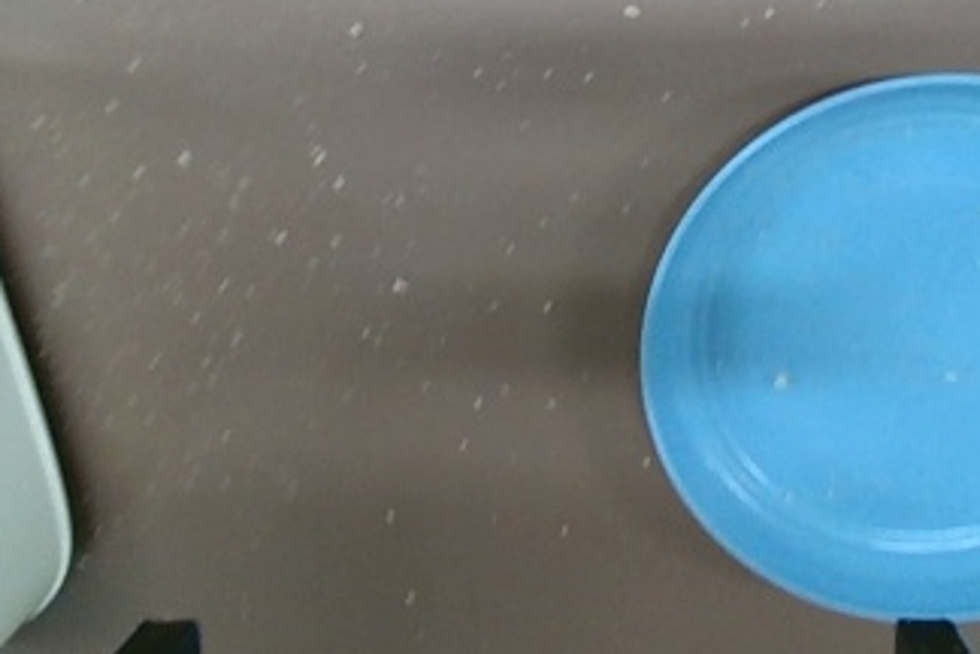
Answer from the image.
The end-effector-frame vertical offset from the gripper line to the blue plate at (942, 307) comes out to 0.2 inches up.
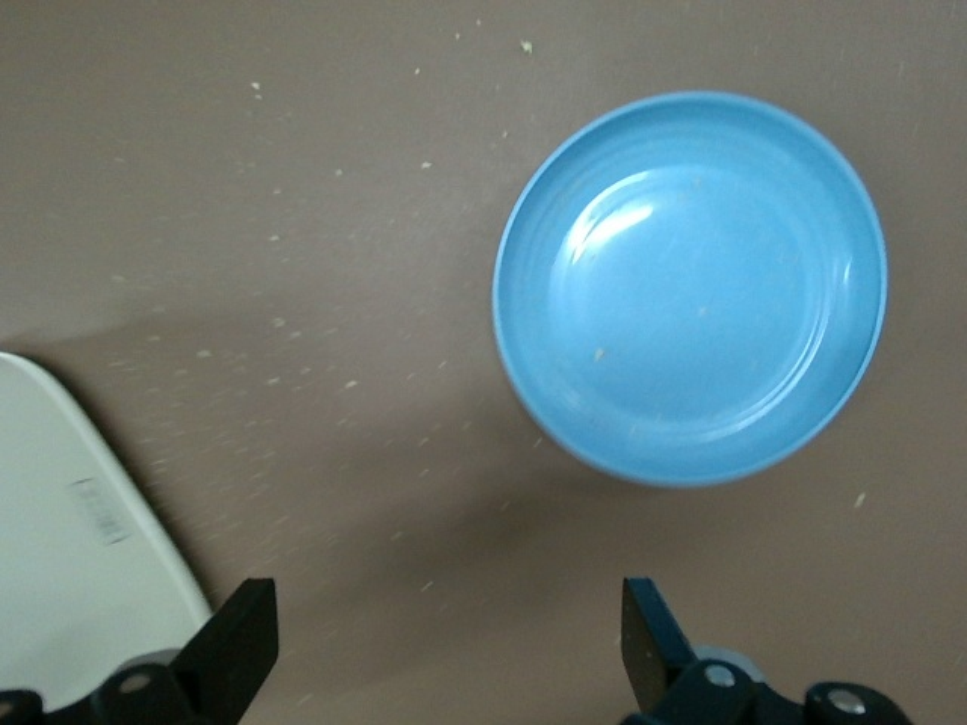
The end-effector-frame vertical offset from the gripper line to the blue plate at (689, 275) comes out to 3.9 inches up.
